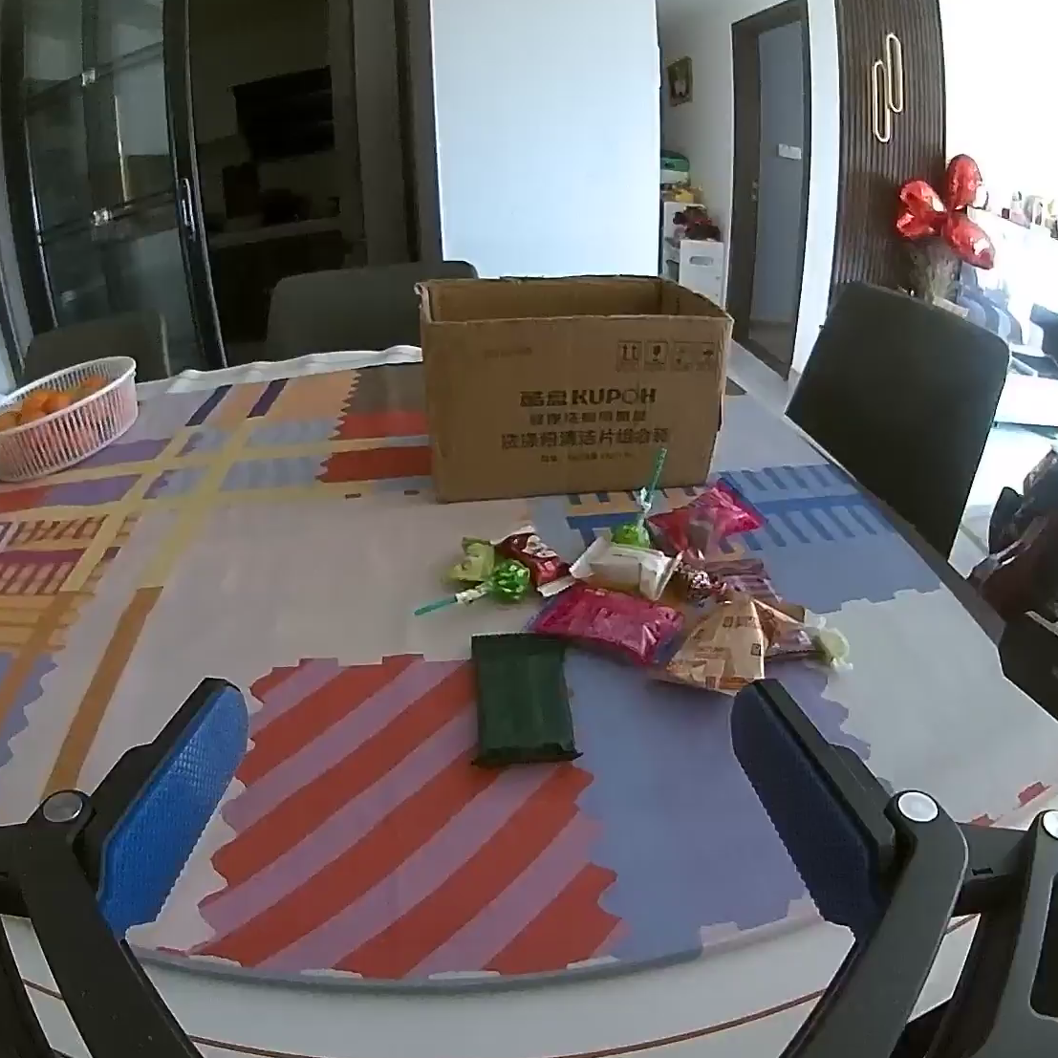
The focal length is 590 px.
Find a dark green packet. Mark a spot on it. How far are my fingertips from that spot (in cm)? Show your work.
Where the fingertips would meet: at (487, 669), depth ≈ 13.1 cm
Dark green packet: at (520, 670), depth ≈ 31.5 cm
Forward = object depth − fingertip depth = 31.5 − 13.1 = 18.4 cm
Right of the fingertips ≈ 1.8 cm
Down from the fingertips ≈ 5.0 cm
Total distance = √(forward² + right² + down²) = √(18.4² + 1.8² + 5.0²) = 19.2 cm
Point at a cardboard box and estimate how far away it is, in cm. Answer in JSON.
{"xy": [556, 385], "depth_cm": 41.8}
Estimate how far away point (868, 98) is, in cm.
168.3
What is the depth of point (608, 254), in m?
1.498
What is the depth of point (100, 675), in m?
0.316
